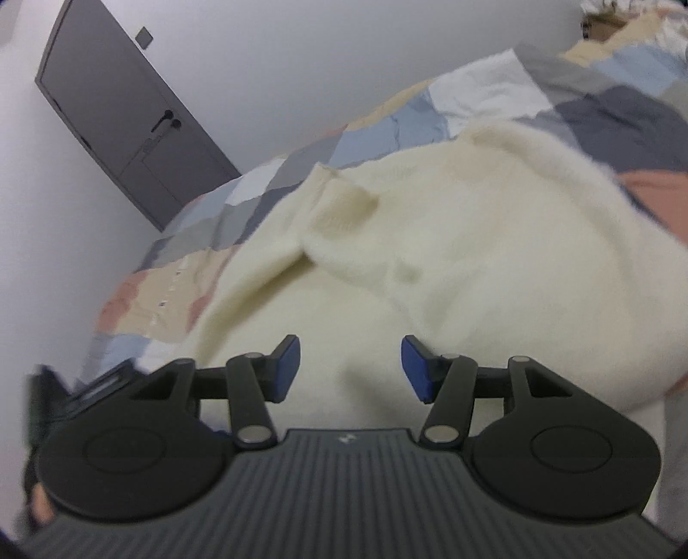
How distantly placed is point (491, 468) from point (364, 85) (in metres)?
1.216

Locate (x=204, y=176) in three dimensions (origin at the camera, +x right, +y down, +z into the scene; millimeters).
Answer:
(-766, -483, 1496)

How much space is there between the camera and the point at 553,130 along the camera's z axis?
321 millimetres

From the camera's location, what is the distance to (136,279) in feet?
2.696

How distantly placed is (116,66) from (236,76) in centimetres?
73.0

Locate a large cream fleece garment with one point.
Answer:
[452, 257]

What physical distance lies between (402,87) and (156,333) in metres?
1.076

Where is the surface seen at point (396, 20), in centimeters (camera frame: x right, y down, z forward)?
(15.3, -82.6, 81.6)

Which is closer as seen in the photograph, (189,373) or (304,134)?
(189,373)

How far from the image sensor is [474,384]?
78 mm

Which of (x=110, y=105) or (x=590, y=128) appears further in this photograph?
(x=110, y=105)

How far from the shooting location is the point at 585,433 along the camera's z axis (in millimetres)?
46

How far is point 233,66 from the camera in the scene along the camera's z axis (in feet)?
3.367

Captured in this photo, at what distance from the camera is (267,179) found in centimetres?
76.2

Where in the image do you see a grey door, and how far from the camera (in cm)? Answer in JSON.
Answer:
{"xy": [129, 128], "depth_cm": 129.8}

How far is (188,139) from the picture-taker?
4.351 ft

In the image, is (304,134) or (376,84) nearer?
(376,84)

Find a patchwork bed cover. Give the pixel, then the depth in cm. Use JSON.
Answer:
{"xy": [495, 94], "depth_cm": 41.2}

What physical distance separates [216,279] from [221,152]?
108.5 centimetres

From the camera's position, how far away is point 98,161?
1500 millimetres
